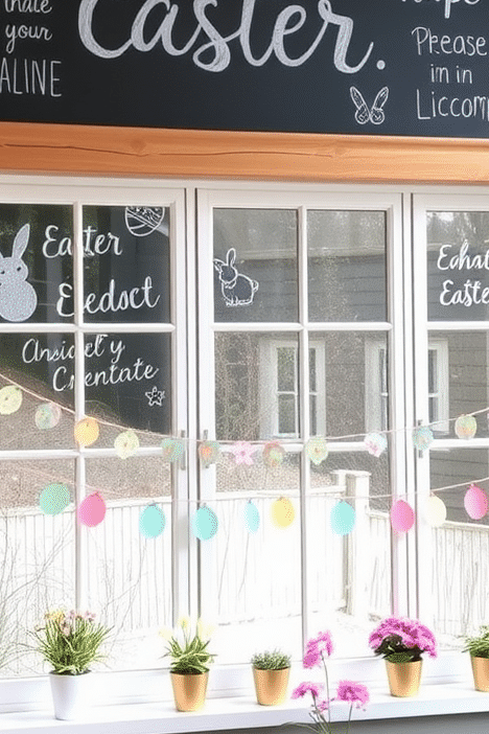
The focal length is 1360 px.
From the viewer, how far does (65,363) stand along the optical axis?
348 cm

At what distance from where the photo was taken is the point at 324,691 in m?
3.49

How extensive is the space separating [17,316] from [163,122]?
616 millimetres

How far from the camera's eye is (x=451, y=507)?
3.78 m

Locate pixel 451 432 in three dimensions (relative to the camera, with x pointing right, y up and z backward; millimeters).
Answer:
(572, -180, -3769)

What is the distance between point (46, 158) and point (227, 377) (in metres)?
0.75

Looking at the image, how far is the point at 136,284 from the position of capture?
354 cm

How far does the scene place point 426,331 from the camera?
376 centimetres

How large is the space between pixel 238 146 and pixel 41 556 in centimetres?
116

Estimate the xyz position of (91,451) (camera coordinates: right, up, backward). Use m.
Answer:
(-0.39, -0.22, -3.49)

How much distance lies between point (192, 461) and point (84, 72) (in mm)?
1033

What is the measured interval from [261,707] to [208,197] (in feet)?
4.36

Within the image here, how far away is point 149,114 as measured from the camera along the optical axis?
11.3 feet

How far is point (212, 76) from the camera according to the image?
138 inches

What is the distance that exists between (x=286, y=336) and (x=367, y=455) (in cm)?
40

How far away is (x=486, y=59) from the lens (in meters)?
3.72

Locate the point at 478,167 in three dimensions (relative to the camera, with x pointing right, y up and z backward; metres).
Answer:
(0.63, 0.54, -3.68)

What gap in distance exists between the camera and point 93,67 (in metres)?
3.41
